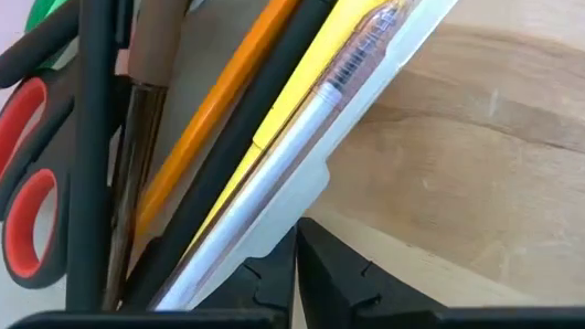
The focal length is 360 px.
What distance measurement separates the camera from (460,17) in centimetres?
9.8

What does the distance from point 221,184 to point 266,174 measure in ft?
0.048

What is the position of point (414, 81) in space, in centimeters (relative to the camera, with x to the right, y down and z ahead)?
(3.3, -2.3, 10.1)

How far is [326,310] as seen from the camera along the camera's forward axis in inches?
3.09

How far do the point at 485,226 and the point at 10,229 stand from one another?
0.162m

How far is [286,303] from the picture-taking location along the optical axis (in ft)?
0.199

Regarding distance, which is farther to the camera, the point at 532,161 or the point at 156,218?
the point at 156,218

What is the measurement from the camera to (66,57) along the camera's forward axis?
0.433 ft

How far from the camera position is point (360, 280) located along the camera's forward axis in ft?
0.227

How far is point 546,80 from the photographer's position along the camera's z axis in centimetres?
9.3

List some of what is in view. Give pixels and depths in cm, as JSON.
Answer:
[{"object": "scissors", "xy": [18, 178], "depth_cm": 13.0}, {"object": "pen", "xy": [301, 134], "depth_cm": 9.5}]

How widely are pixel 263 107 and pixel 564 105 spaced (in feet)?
0.245

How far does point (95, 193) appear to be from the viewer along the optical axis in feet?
0.323

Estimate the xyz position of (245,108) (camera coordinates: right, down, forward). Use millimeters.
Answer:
(-13, -15, 100)

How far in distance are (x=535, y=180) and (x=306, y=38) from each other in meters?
0.069

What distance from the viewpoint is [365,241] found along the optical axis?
4.17 inches
